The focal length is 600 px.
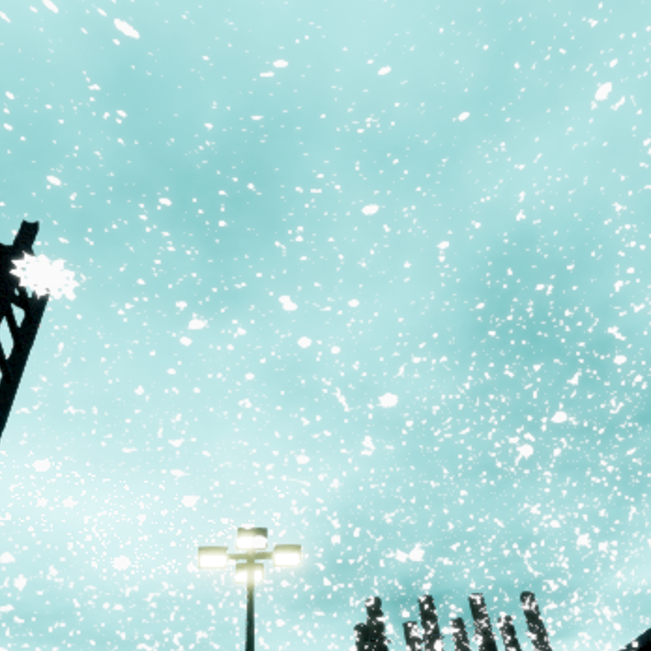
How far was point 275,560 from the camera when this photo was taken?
14393 mm

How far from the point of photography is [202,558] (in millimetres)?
14035

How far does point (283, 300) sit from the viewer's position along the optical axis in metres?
5.20

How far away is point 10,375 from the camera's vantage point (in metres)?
6.51
